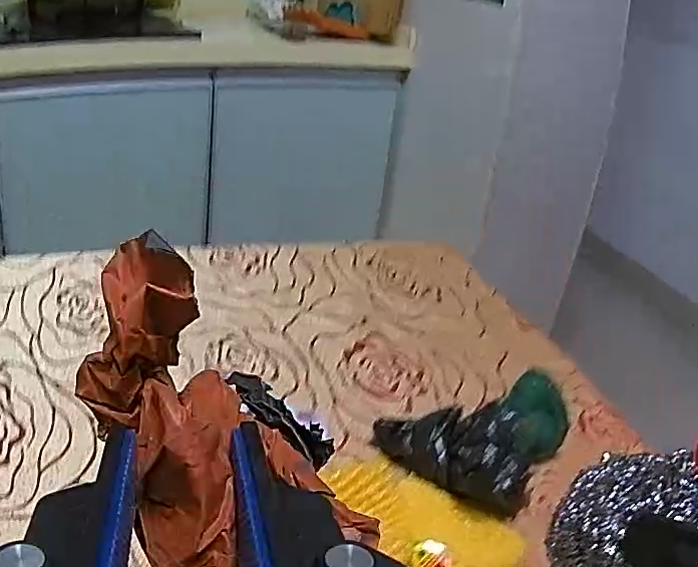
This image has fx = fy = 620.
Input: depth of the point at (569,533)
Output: The camera is 20.7cm from the point at (569,533).
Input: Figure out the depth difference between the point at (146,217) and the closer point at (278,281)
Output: Something like 52.0cm.
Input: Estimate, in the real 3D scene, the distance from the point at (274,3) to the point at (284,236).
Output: Around 62.9cm, point to point.
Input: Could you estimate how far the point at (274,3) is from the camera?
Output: I'd say 139.8cm.
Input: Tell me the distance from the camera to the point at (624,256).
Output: Close to 234.4cm.
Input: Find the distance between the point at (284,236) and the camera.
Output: It's 118.4cm away.
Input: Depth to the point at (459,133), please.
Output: It's 106.1cm away.
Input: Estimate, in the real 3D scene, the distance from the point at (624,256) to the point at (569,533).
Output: That's roughly 238.9cm.
